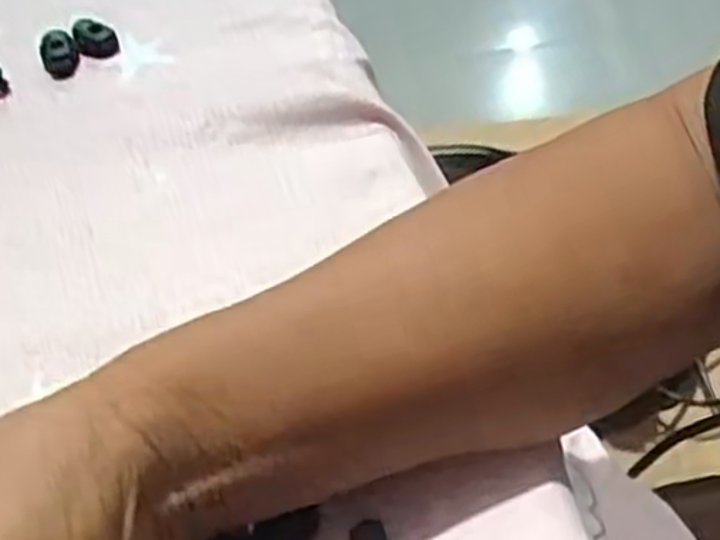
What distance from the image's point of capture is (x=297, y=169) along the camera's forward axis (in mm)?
407

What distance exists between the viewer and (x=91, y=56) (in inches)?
18.24

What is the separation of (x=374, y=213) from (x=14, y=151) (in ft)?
0.539

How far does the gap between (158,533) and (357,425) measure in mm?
62

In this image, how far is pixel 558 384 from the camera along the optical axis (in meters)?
0.300

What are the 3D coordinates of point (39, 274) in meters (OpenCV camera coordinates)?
(-0.124, 0.002, 0.377)

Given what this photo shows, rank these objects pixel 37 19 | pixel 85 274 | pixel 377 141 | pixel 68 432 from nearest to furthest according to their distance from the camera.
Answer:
pixel 68 432 < pixel 85 274 < pixel 377 141 < pixel 37 19

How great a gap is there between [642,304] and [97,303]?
0.634 ft

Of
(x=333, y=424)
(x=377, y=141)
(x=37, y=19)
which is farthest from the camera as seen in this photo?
(x=37, y=19)

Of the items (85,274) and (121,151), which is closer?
(85,274)

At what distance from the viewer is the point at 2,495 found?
21.4 centimetres

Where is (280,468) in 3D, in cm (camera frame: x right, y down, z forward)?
(-2.1, 5.3, 26.5)

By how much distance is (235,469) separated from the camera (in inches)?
10.08

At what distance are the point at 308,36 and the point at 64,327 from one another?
0.617 feet

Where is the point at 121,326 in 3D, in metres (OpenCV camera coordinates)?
(-0.087, 0.020, 0.359)

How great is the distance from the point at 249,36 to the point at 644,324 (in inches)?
9.94

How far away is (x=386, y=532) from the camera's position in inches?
11.65

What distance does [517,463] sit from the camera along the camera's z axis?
0.308 metres

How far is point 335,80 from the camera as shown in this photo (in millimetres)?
427

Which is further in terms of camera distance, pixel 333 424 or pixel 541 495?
pixel 541 495

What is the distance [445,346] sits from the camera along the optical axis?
0.932 ft

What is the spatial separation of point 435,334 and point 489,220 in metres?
0.041
